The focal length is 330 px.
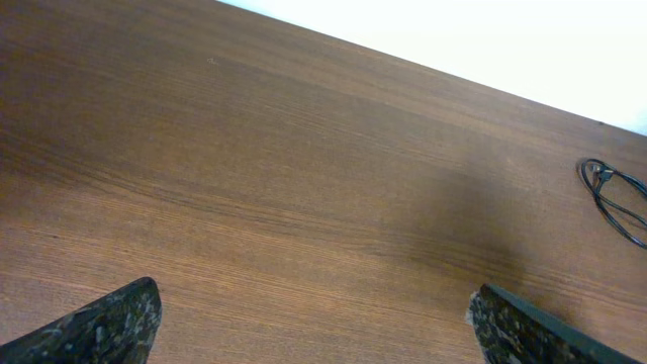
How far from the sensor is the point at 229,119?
0.462 metres

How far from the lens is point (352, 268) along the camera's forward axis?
1.289ft

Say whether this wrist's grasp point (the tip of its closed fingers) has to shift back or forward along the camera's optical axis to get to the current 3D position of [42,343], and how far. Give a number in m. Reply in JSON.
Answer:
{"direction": "back", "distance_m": 0.037}

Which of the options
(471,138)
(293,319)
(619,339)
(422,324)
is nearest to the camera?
(293,319)

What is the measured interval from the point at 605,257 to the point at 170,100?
0.694m

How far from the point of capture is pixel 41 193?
0.346 metres

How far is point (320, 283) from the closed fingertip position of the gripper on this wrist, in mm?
290

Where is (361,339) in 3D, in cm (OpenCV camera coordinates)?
(4.0, 16.9, 35.3)

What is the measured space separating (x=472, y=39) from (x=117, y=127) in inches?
23.72

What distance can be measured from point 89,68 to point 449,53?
1.973 ft

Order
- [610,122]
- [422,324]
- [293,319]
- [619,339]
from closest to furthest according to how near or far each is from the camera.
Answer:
[293,319] < [422,324] < [619,339] < [610,122]

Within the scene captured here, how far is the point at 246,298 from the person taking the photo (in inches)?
13.56

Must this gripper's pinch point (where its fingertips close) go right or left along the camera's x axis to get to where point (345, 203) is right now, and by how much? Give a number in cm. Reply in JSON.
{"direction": "right", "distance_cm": 2.9}

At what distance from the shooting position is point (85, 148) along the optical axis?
0.385 metres

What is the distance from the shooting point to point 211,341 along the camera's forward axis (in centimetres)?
31.6

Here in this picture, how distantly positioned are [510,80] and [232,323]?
675 millimetres

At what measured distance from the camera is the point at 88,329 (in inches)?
2.57

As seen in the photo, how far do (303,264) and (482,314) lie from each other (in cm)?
30.1

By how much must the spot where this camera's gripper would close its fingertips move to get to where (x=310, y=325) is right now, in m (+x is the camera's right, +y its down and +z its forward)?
(-0.013, 0.117, 0.252)

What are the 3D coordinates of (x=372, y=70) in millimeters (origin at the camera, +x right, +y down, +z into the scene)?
(89, -208, 607)

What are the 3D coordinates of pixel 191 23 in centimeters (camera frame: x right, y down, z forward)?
(-22.3, -26.7, 54.7)

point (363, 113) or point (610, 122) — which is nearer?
point (363, 113)

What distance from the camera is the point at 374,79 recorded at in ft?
1.947

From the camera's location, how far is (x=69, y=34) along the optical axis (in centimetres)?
46.8

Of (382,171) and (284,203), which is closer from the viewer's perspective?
(284,203)

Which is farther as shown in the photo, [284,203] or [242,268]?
[284,203]

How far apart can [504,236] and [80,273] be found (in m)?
0.529
